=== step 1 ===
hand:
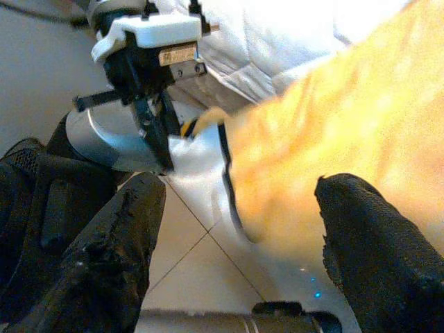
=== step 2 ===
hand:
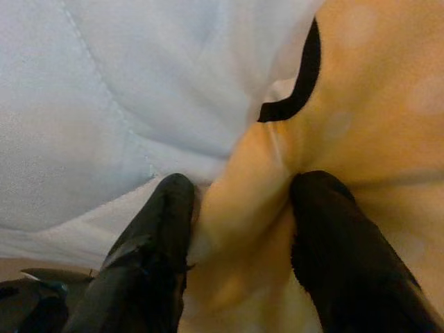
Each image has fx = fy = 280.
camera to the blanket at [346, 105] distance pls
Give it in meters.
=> 0.078
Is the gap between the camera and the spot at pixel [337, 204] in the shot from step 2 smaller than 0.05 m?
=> nope
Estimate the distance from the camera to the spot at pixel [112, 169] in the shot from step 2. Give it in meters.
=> 0.098
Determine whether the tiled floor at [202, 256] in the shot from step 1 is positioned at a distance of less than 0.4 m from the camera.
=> nope
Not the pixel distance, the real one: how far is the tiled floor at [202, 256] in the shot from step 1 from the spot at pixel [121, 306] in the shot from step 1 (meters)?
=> 0.839
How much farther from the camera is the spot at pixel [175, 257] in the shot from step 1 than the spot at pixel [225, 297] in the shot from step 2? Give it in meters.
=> 0.799
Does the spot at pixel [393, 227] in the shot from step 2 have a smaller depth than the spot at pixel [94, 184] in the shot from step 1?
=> yep
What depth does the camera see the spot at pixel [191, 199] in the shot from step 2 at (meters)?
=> 0.089
